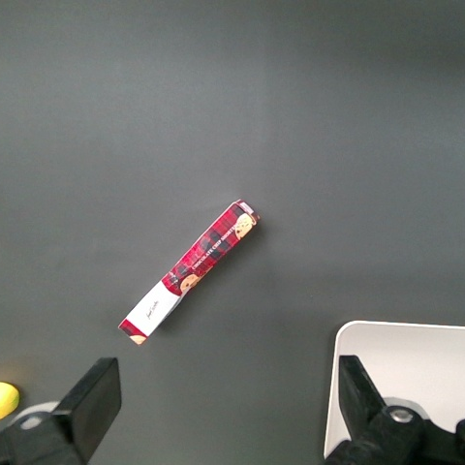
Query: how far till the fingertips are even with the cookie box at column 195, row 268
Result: 32.1 centimeters
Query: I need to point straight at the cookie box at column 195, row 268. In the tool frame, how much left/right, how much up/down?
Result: 6.2 centimeters to the left, 4.2 centimeters down
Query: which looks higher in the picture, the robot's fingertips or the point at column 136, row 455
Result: The robot's fingertips
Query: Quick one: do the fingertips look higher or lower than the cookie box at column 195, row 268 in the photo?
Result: Lower
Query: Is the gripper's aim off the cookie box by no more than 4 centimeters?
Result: No
